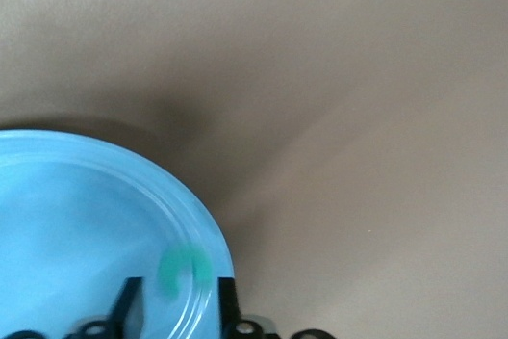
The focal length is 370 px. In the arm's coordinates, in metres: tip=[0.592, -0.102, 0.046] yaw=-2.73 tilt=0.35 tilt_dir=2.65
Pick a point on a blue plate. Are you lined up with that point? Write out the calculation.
Blue plate: pixel (16, 211)
Where the gripper would land: (166, 243)
Offset right in the image ≈ -0.072 m
Offset up in the image ≈ 0.028 m
Image right, in the arm's axes = (cos(yaw), sin(yaw)) = (cos(-2.73), sin(-2.73)) = (-0.916, -0.400)
Image up, in the arm's axes = (-sin(yaw), cos(yaw)) = (0.400, -0.916)
Move = offset right × image right + offset up × image up = -0.072 × (-0.916, -0.400) + 0.028 × (0.400, -0.916) = (0.077, 0.003) m
Goal = tip + move = (0.592, -0.102) + (0.077, 0.003) = (0.669, -0.099) m
Length of the move = √(0.077² + 0.003²) = 0.077 m
Lined up (within 0.02 m)? 0.077 ≥ 0.02, so no
